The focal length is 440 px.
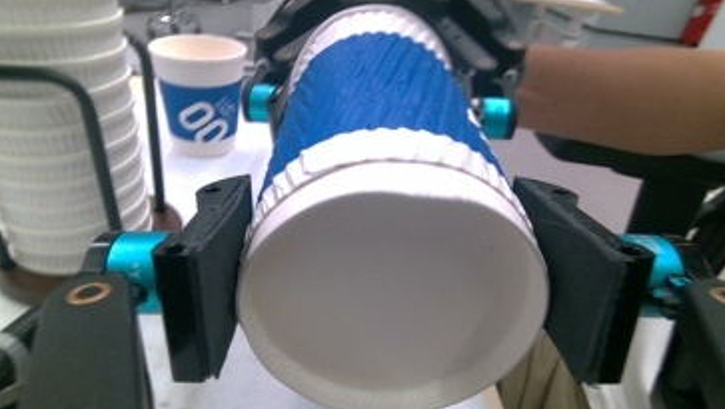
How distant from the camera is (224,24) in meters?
3.457

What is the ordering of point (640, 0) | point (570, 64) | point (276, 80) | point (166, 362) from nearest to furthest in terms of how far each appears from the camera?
point (276, 80) → point (166, 362) → point (570, 64) → point (640, 0)

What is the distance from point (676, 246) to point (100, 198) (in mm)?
238

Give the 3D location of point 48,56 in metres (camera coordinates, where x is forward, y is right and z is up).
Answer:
(0.177, -0.134, 0.063)

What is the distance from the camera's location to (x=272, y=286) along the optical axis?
7.8cm

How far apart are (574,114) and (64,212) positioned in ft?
1.146

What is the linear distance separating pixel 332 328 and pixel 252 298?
0.016 metres

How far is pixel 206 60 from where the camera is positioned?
332 millimetres

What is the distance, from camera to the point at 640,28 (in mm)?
3892

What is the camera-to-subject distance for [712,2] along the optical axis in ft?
11.889

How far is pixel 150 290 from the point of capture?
0.078 metres

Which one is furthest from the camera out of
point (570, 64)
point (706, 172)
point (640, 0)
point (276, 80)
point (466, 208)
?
point (640, 0)

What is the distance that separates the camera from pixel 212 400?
0.649ft

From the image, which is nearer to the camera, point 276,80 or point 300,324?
point 300,324

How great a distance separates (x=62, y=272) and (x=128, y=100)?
10.2 cm

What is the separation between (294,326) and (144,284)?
29mm

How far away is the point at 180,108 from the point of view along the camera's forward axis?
35.5cm

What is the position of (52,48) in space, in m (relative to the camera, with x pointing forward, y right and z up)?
(0.177, -0.132, 0.066)

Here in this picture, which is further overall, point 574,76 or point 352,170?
point 574,76

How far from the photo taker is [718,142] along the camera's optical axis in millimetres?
353

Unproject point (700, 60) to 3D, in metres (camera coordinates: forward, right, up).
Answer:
(0.330, 0.249, 0.106)

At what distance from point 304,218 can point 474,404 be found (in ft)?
0.615

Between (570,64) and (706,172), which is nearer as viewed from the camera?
(570,64)
